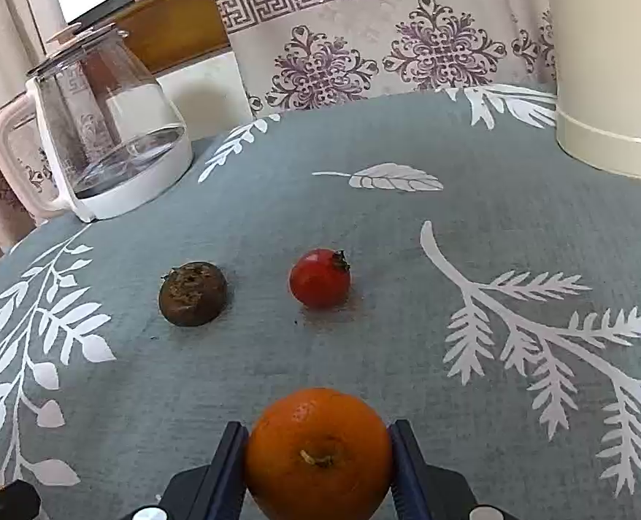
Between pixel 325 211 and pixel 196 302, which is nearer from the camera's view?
pixel 196 302

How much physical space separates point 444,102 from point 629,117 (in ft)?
0.668

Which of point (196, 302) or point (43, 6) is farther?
point (43, 6)

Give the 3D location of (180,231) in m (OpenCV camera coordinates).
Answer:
(-0.108, -0.024, 0.339)

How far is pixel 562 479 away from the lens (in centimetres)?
11.8

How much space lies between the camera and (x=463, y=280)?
20.8cm

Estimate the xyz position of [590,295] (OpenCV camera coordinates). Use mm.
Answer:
(123, 13, 179)

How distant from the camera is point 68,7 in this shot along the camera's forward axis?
659 mm

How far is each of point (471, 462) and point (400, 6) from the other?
19.57 inches

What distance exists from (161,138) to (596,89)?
39.9cm

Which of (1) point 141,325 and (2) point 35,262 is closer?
(1) point 141,325

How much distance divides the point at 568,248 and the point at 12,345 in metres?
0.375

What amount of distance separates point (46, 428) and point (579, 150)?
0.391 meters

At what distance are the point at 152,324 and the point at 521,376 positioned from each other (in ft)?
0.664

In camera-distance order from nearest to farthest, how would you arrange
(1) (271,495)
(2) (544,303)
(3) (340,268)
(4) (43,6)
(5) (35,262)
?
(1) (271,495) → (2) (544,303) → (3) (340,268) → (5) (35,262) → (4) (43,6)

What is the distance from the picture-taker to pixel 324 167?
35.9cm

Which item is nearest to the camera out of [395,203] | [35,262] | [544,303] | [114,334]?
[544,303]

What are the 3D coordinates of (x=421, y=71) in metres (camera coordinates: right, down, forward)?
(0.121, -0.232, 0.506)

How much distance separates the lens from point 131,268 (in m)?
0.315

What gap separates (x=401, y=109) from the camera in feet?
1.405

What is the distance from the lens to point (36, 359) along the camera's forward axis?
260 millimetres

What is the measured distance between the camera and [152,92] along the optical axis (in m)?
0.427

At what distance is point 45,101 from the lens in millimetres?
371
